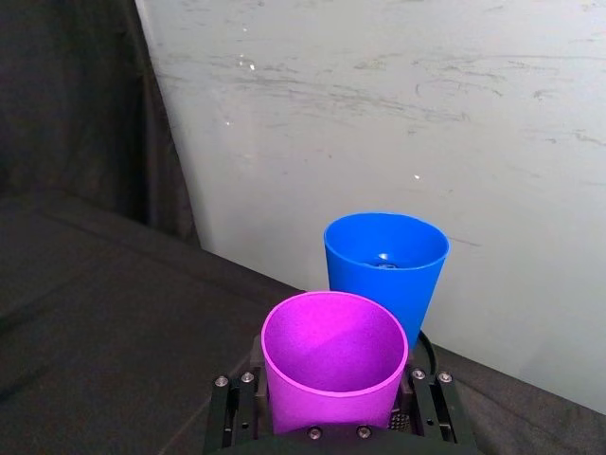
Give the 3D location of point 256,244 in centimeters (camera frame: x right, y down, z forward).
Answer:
(-11.2, 3.8, 91.1)

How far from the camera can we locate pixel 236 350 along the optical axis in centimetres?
36.1

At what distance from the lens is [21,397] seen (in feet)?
1.068

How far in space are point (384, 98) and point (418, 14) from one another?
4.51 inches

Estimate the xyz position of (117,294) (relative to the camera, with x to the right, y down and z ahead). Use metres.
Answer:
(-0.218, 0.078, 0.438)

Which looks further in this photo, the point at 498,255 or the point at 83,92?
the point at 83,92

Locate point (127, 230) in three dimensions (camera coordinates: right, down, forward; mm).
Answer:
(-262, 4, 558)

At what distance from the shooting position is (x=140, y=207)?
2.914 ft

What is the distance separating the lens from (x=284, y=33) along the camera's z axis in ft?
1.965

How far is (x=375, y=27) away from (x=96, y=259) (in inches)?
19.48

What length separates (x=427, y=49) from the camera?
485 millimetres

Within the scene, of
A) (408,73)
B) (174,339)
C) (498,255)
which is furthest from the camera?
(498,255)

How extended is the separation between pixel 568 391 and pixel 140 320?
0.654 metres

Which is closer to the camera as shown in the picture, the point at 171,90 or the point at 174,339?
the point at 174,339

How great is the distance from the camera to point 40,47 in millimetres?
622

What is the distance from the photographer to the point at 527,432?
0.279 m

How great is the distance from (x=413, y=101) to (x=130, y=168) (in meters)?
0.621

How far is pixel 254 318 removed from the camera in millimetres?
397

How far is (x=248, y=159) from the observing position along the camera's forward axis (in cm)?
78.7

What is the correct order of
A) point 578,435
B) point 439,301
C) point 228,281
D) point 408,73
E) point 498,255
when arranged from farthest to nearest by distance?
point 439,301, point 498,255, point 408,73, point 228,281, point 578,435

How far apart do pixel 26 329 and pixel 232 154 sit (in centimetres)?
51.5

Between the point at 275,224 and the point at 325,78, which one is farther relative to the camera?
the point at 275,224

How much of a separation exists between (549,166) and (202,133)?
668 mm
